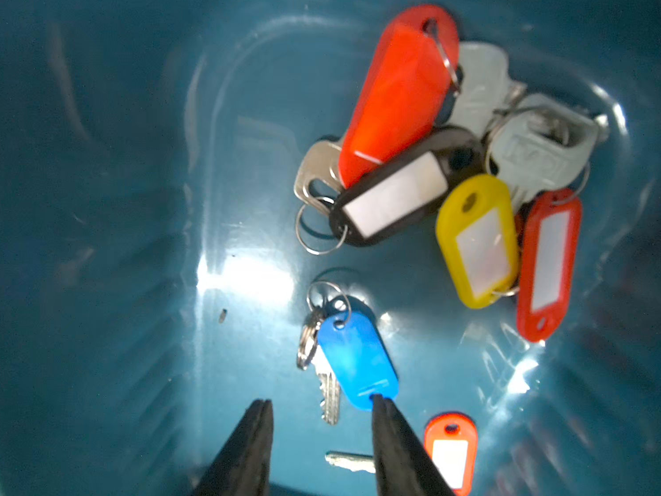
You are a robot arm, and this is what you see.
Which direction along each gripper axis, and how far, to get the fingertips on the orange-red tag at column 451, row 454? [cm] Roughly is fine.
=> Go 5 centimetres to the right, 5 centimetres down and 2 centimetres forward.
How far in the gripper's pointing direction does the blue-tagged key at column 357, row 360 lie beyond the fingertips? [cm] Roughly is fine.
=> Approximately 2 centimetres.
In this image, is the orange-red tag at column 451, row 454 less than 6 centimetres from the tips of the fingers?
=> No.
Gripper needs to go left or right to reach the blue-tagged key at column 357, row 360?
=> The answer is right.
